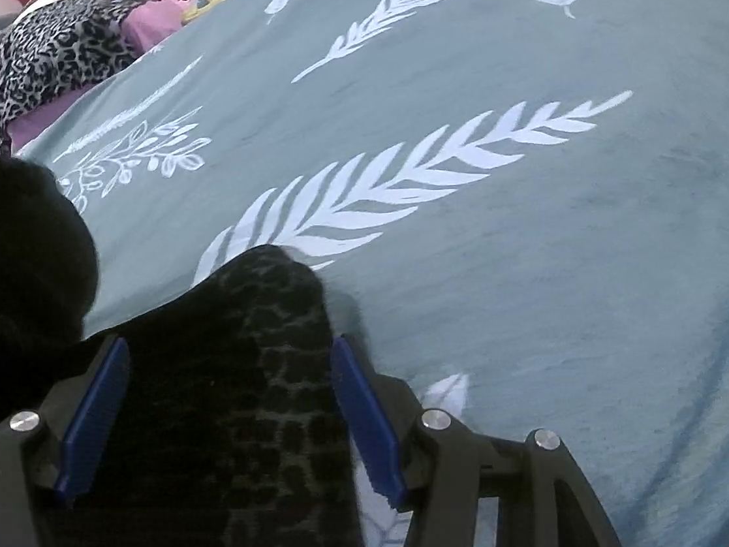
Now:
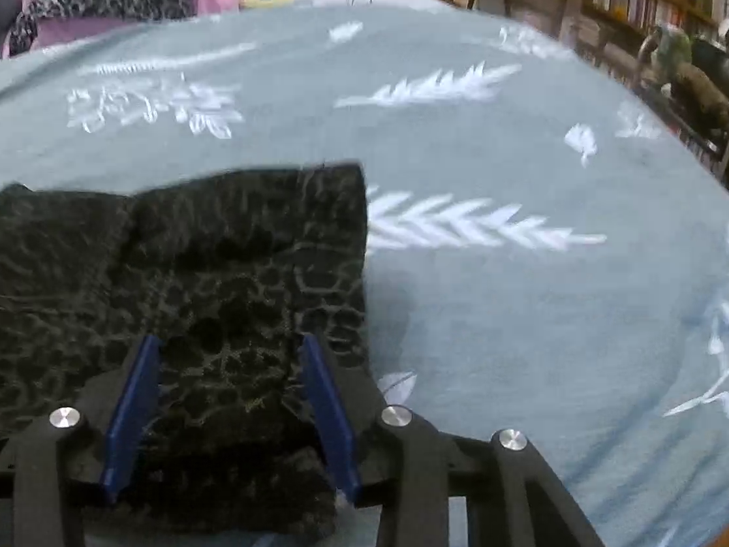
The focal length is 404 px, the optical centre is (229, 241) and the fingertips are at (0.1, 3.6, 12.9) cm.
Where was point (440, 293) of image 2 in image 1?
[473, 249]
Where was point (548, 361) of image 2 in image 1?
[623, 281]
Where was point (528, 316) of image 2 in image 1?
[581, 232]
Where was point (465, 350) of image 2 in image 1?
[518, 313]
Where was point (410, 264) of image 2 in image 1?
[426, 229]
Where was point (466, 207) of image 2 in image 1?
[467, 131]
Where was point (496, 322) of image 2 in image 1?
[547, 256]
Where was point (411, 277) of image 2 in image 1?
[434, 245]
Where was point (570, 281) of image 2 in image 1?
[613, 163]
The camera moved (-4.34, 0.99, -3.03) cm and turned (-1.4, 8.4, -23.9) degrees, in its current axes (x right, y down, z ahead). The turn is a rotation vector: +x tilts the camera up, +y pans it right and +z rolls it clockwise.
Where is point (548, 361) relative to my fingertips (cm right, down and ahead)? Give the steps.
Match in image 1: (623, 281)
Lens distortion: noticeable, but triangulation still works here
Without the rotation = (623, 281) rotated by (1.4, -8.4, 23.9) degrees = (480, 394)
Disparity in x = 480 - 548 = -68 px
Pixels from centre = 480 - 229 = 251 px
Depth = (focal length * move right - pixels from centre * move ahead) / disparity = (404 * (-4.34) - 251 * (-3.03)) / (-68) = (-1753.36 - (-760.53)) / (-68) = -992.83 / (-68) = 14.6 cm
Right of the camera ~ 15.8 cm
Down from the camera ~ 5.9 cm
From the fingertips = (right, down, depth) - fingertips = (15.8, 5.9, 14.6) - (0.1, 3.6, 12.9) = (15.7, 2.3, 1.7) cm
Between the fingers? no
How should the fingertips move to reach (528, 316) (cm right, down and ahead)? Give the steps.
Match in image 1: (581, 232)
Lens distortion: noticeable, but triangulation still works here
Without the rotation = (581, 232) rotated by (1.4, -8.4, 23.9) degrees = (468, 341)
Disparity in x = 468 - 528 = -60 px
Pixels from centre = 468 - 229 = 239 px
Depth = (focal length * move right - pixels from centre * move ahead) / disparity = (404 * (-4.34) - 239 * (-3.03)) / (-60) = (-1753.36 - (-724.17)) / (-60) = -1029.19 / (-60) = 17.2 cm
Right of the camera ~ 16.3 cm
Down from the camera ~ 4.1 cm
From the fingertips = (right, down, depth) - fingertips = (16.3, 4.1, 17.2) - (0.1, 3.6, 12.9) = (16.2, 0.5, 4.3) cm
Between the fingers? no
